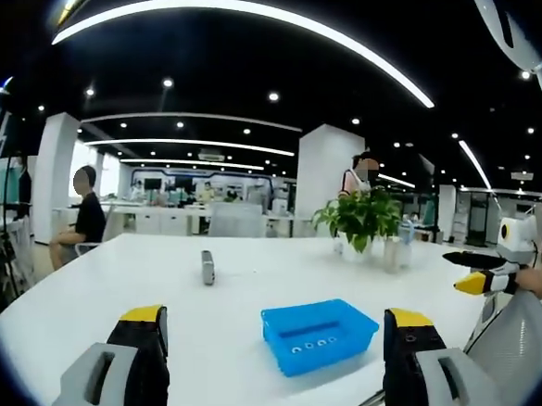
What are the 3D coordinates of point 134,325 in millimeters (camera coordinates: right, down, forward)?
(-68, 59, 64)

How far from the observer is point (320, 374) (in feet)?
0.625

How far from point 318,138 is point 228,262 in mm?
3194

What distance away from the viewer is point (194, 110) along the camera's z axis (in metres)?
3.285

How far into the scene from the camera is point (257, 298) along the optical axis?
0.434m

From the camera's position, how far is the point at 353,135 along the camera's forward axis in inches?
129.25

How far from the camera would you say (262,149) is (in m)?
5.106

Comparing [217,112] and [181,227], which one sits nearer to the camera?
[181,227]

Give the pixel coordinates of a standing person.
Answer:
[365,173]

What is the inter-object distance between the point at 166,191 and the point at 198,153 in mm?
1386

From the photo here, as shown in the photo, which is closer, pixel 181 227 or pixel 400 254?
pixel 400 254

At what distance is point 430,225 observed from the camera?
1362 mm

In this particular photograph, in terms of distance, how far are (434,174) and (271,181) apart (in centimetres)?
398.1

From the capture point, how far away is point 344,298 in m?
0.443

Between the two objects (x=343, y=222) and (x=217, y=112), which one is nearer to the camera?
(x=343, y=222)

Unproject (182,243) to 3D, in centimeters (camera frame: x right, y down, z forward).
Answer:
(-44.2, 19.6, 89.5)

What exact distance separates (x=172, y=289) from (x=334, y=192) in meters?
3.018

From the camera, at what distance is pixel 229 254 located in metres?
0.794
